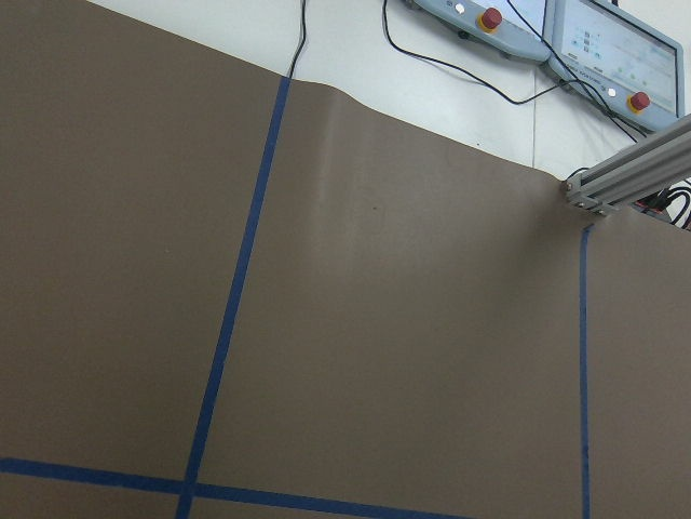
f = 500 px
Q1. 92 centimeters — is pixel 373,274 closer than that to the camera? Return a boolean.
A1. True

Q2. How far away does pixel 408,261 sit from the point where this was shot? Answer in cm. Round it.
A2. Around 52 centimeters

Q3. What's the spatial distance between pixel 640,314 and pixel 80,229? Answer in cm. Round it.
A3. Around 63 centimeters

